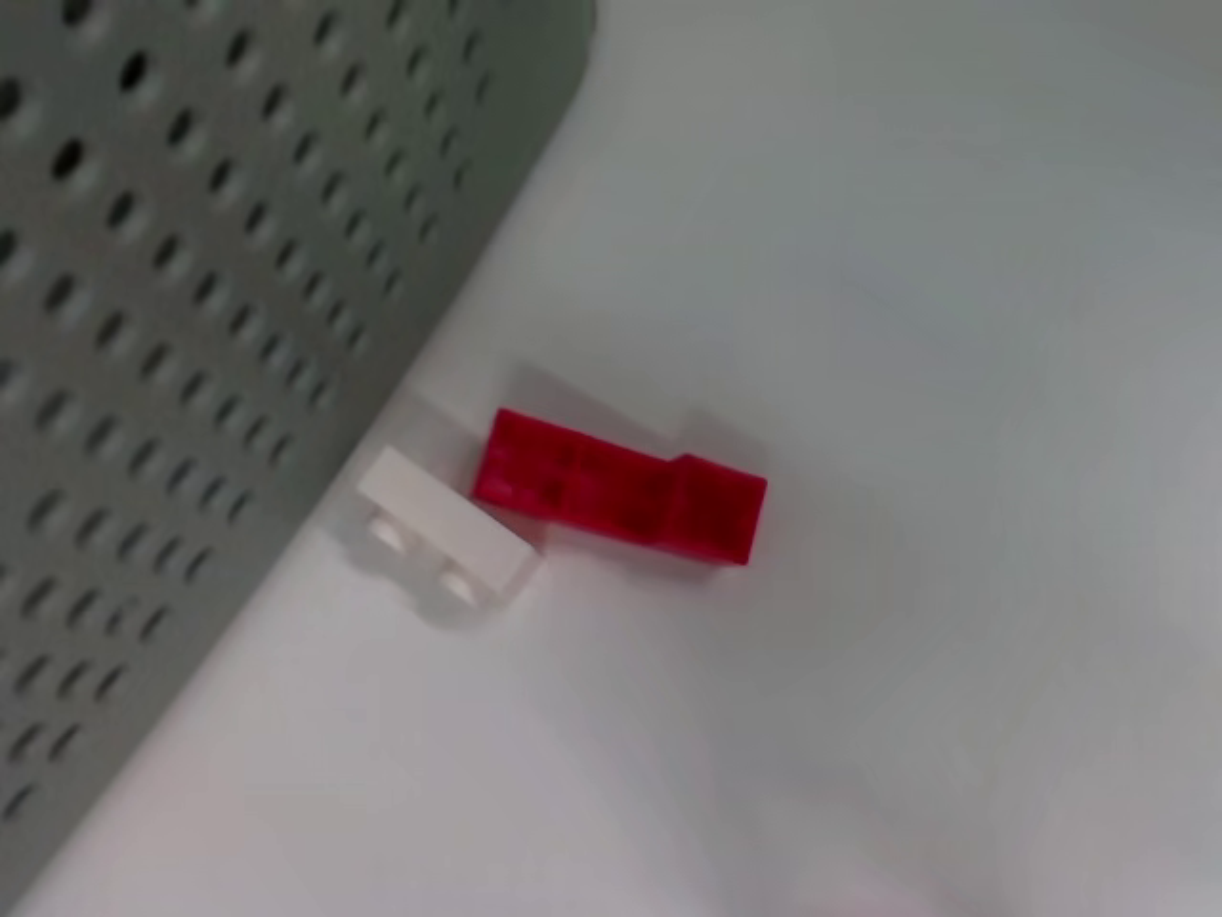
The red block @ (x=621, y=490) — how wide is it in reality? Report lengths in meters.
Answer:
0.016 meters
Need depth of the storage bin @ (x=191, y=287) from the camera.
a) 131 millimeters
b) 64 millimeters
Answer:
a
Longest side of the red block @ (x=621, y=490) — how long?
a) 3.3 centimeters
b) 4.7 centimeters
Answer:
b
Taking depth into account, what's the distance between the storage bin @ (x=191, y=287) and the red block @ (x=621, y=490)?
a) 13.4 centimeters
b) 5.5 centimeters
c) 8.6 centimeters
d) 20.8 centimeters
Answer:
c
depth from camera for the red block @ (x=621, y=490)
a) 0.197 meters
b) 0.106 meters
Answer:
a
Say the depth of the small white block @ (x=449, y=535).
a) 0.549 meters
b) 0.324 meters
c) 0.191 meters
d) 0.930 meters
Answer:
c
